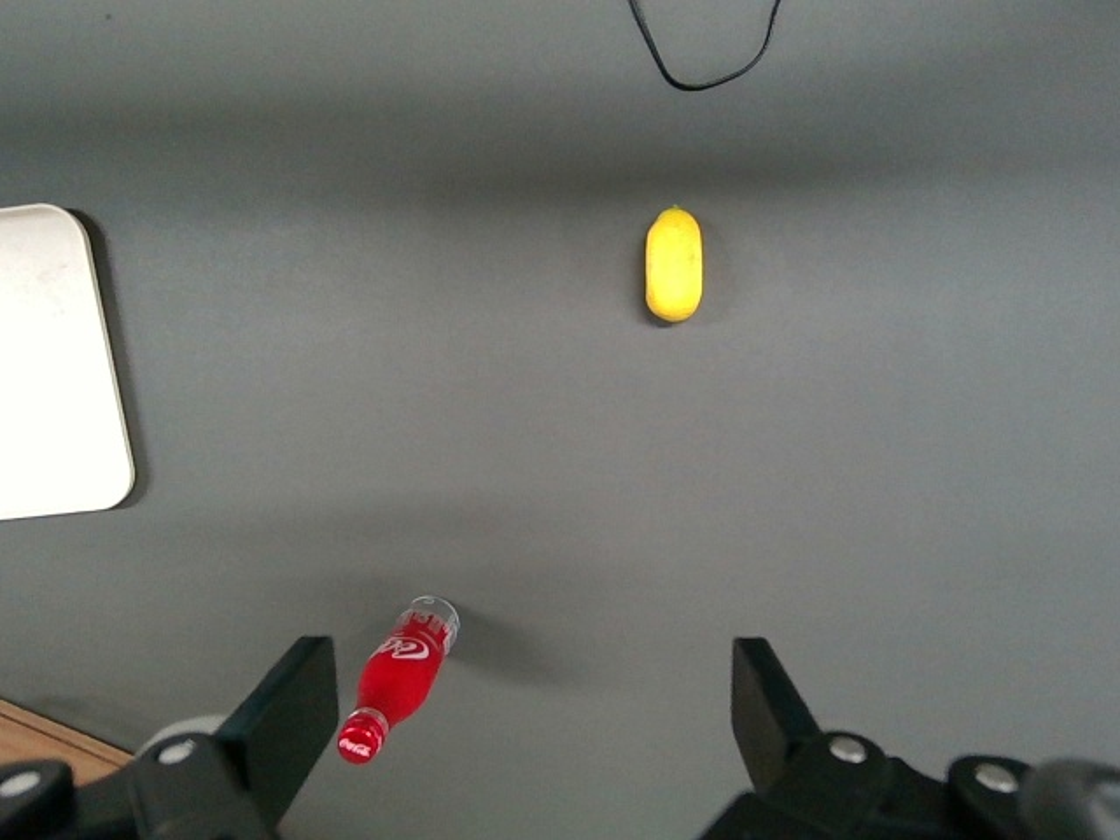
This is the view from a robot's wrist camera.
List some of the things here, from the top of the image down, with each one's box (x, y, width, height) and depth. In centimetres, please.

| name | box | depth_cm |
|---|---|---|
| yellow plastic capsule | [646, 206, 58, 116] | 50.5 |
| red soda bottle | [338, 597, 122, 168] | 49.1 |

